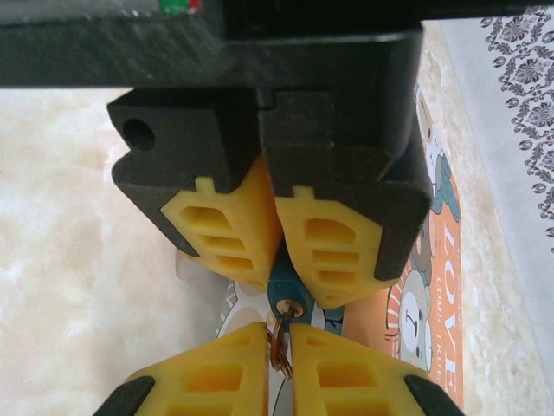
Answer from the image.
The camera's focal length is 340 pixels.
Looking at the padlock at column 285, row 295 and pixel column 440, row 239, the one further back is pixel column 440, row 239.
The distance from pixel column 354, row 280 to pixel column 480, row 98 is twenty inches.
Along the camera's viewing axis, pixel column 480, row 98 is nineteen inches out.
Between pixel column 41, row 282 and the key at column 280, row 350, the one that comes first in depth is the key at column 280, row 350.
